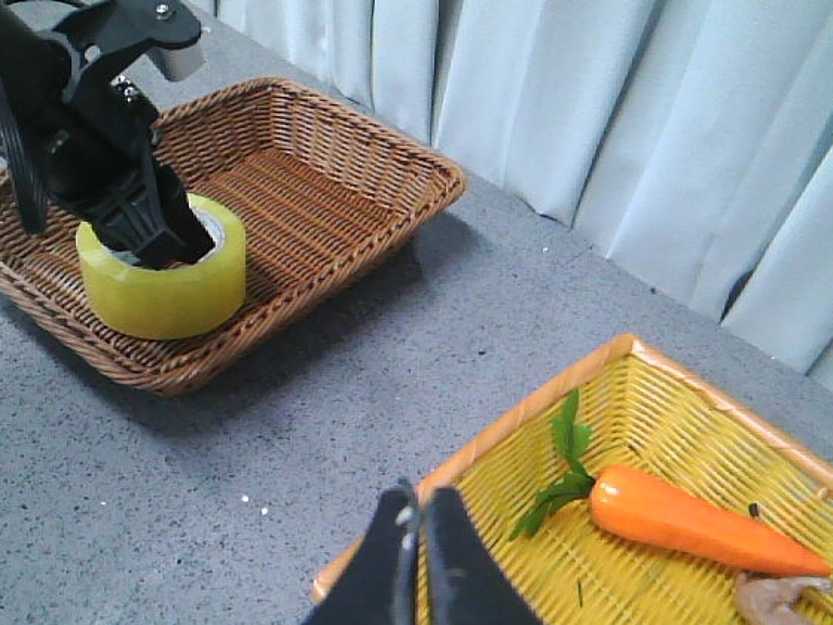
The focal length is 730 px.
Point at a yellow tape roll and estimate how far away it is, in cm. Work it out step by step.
Pixel: (182, 301)
Endpoints: (87, 293), (244, 251)
Size in the image = √((244 − 87)² + (293 − 251)²) = 163 px
Physical size ≈ 10.3 cm
Depth = focal length × physical size ÷ size in the image = 730 × 10.3 ÷ 163 = 46.1 cm
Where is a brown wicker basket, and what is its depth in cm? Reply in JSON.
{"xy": [330, 189], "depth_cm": 65.9}
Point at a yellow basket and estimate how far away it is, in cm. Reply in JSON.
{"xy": [644, 613], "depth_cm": 41.5}
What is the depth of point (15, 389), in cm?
47.1
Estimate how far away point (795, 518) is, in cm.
43.7
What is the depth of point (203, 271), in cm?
47.7
